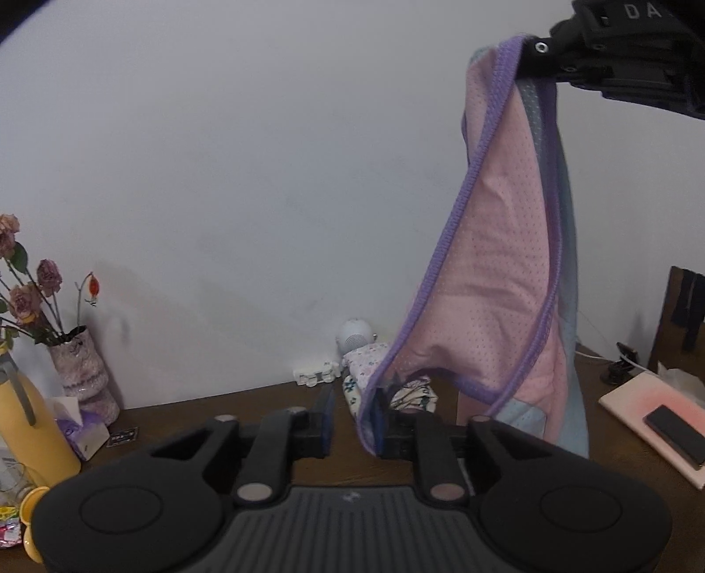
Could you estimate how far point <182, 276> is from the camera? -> Somewhere near 650 millimetres.
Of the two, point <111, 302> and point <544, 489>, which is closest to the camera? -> The closer one is point <544, 489>.
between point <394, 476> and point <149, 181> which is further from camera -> Point <149, 181> is farther.
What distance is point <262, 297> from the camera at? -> Its depth is about 700 millimetres.
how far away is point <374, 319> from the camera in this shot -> It's roughly 764 millimetres from the lens.
